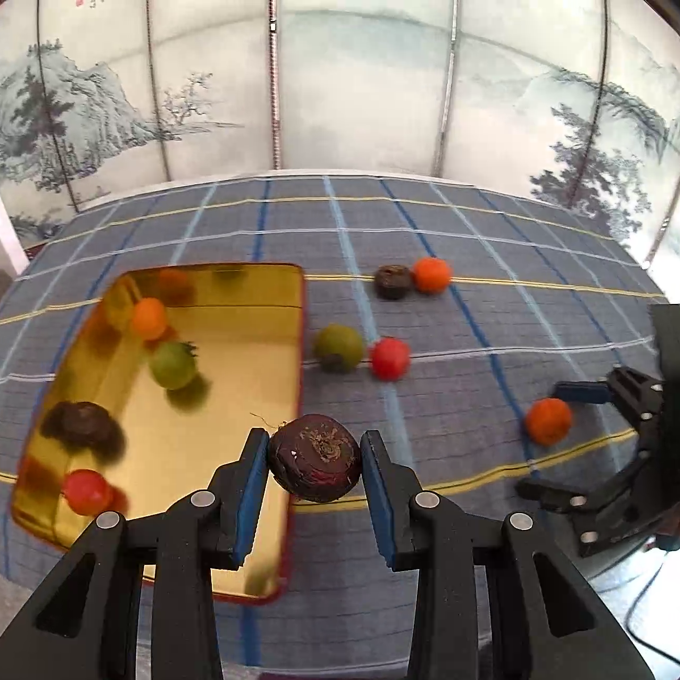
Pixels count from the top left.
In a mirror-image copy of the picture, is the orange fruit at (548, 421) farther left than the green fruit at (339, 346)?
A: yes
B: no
A
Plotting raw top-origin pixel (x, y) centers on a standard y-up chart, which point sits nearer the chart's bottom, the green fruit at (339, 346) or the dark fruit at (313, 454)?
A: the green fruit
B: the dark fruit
A
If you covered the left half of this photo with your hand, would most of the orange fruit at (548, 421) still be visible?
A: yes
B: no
A
